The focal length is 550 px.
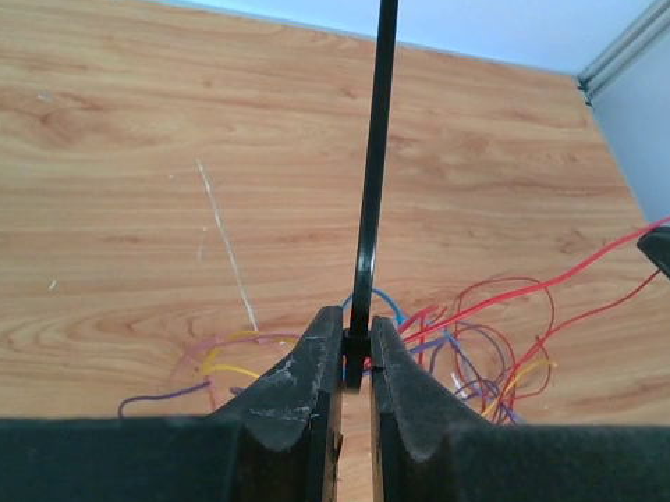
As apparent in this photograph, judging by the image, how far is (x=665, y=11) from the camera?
0.717 m

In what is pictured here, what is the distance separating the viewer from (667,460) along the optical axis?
0.103 ft

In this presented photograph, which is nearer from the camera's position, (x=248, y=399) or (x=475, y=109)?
(x=248, y=399)

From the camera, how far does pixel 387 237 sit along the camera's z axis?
50.7 centimetres

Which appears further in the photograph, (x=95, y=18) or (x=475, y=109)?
(x=475, y=109)

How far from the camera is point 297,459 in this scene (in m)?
0.062

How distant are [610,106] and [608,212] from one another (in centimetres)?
24.2

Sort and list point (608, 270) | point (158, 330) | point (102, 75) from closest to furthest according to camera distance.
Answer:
point (158, 330), point (102, 75), point (608, 270)

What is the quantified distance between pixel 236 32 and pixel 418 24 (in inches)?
9.31

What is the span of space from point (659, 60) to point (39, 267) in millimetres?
805

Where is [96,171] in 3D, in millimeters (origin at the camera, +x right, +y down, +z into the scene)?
(-182, -61, 424)

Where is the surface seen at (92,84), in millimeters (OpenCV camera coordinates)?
(-201, -139, 459)

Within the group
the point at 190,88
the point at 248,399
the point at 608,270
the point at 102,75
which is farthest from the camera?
the point at 608,270

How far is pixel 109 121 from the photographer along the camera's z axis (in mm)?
449

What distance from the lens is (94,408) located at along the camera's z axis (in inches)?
13.64

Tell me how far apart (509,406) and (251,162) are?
313 mm

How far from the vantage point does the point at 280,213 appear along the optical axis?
47.3 cm

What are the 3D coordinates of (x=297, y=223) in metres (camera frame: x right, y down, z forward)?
(-0.032, -0.024, 0.474)

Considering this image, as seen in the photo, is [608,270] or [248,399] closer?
[248,399]

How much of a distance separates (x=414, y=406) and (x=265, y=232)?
38.2 centimetres

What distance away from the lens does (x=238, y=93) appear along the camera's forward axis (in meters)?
0.519

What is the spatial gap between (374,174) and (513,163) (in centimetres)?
53.7

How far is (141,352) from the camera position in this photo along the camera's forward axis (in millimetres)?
374
